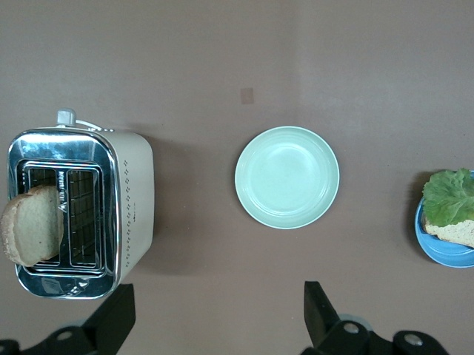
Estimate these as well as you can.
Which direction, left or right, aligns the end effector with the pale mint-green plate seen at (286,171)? Right.
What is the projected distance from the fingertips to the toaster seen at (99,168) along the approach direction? Roughly 8.9 inches.
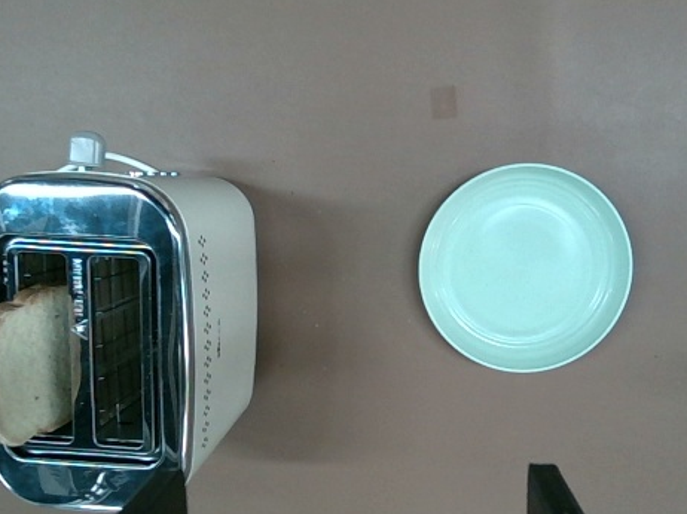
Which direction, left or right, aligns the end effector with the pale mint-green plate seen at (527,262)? Right.
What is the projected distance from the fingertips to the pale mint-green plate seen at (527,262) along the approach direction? Roughly 15.5 inches.
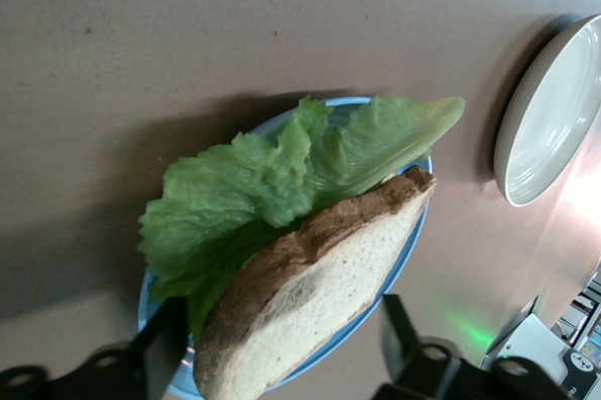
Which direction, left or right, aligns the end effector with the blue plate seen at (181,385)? Left.
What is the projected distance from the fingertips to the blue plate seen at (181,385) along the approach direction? Roughly 1.3 inches.
